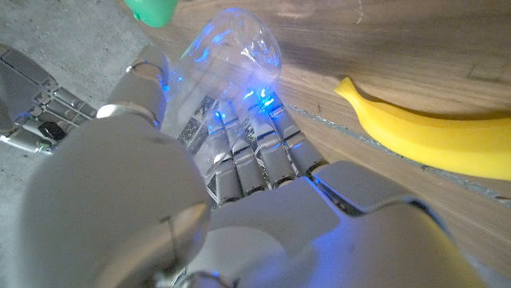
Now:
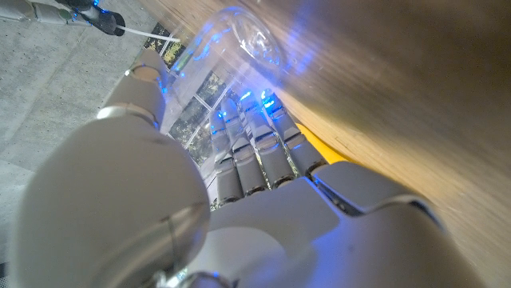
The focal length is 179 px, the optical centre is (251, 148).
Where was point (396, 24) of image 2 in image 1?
out of view
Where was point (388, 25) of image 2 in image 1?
out of view
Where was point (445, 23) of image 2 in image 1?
out of view
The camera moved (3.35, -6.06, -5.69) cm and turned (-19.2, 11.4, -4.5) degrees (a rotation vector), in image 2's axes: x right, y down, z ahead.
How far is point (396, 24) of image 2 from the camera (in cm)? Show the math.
Same point in image 1: out of view, so can't triangulate
Estimated depth: about 5.2 cm
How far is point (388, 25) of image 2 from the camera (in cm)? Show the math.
Same point in image 1: out of view, so can't triangulate
Estimated depth: about 5.3 cm
